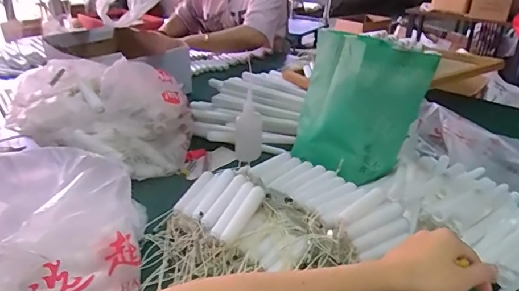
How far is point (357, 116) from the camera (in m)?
0.59
